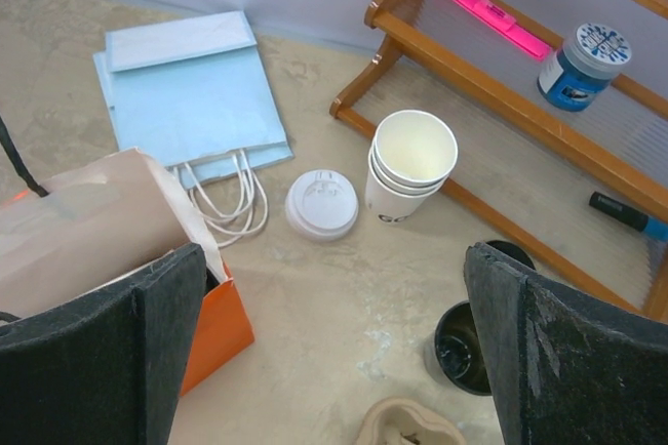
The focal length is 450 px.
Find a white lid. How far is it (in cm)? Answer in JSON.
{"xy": [320, 199], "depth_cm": 54.7}
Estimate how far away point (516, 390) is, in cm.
10.7
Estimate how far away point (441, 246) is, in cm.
56.9
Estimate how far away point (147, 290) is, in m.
0.10
